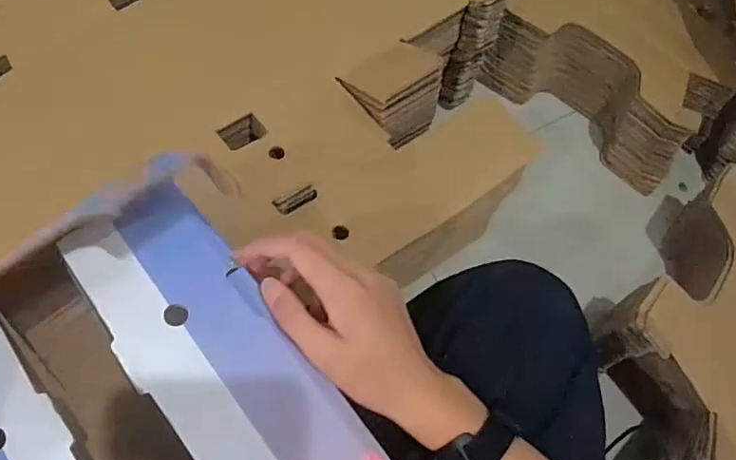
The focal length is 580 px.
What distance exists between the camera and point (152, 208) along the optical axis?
1.207ft

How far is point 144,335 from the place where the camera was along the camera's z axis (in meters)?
0.322

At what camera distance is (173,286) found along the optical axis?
34.2 cm

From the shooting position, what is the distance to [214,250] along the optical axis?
0.361 meters

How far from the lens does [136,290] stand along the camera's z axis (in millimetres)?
335

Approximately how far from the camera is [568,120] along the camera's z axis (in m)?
0.791

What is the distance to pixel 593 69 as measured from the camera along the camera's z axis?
0.752m

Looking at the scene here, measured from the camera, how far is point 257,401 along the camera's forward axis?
0.316m
